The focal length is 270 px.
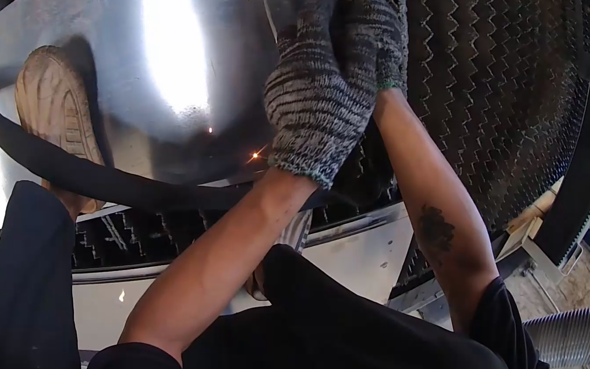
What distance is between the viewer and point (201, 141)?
1.294ft

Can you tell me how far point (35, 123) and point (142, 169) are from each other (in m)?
0.195

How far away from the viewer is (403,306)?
1082mm

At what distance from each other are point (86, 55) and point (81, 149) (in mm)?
141

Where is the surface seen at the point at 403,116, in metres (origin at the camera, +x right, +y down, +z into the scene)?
(0.110, -0.065, 0.252)

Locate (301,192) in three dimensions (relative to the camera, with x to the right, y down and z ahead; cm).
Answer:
(0.5, 0.7, 22.5)

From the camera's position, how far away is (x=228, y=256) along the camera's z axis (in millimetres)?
212

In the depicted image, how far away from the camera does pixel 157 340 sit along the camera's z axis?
0.196 m

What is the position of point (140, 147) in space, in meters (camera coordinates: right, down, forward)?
(-0.239, -0.053, 0.371)

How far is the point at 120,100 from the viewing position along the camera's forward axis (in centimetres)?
32.8

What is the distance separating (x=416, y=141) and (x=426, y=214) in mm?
79

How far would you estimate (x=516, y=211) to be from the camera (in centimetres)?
102.9

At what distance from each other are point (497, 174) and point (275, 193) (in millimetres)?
928

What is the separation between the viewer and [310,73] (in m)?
0.202

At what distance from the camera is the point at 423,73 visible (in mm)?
472

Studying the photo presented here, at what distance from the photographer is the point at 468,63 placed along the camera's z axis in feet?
1.607
